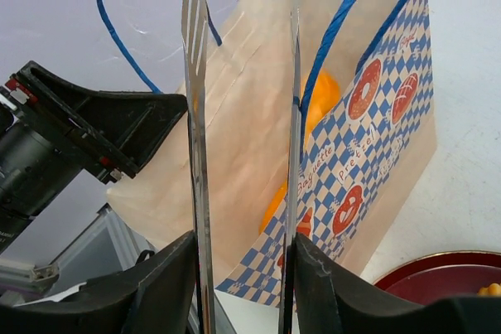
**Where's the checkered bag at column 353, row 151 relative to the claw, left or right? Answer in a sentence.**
With the gripper as reference, the checkered bag at column 353, row 151 sits to the right.

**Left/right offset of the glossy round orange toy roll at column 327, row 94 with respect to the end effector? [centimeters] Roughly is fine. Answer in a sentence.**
The left-right offset of the glossy round orange toy roll at column 327, row 94 with respect to the end effector is 9 cm right.

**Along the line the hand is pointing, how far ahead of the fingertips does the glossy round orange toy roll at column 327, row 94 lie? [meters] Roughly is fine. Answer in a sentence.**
Along the tool axis, the glossy round orange toy roll at column 327, row 94 sits beyond the tool tip by 0.27 m.

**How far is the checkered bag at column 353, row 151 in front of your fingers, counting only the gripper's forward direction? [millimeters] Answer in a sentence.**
The forward offset of the checkered bag at column 353, row 151 from the gripper's fingertips along the approach axis is 120 mm.

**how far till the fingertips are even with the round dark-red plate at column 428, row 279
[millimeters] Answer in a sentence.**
Projected onto the approach axis, the distance from the fingertips to the round dark-red plate at column 428, row 279 comes to 93 mm.

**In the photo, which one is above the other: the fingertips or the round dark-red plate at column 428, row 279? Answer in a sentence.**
In the photo, the fingertips are above the round dark-red plate at column 428, row 279.

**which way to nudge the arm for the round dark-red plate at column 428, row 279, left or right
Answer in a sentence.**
Compared with the jaws, the round dark-red plate at column 428, row 279 is off to the right.

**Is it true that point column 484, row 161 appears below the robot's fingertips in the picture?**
No.

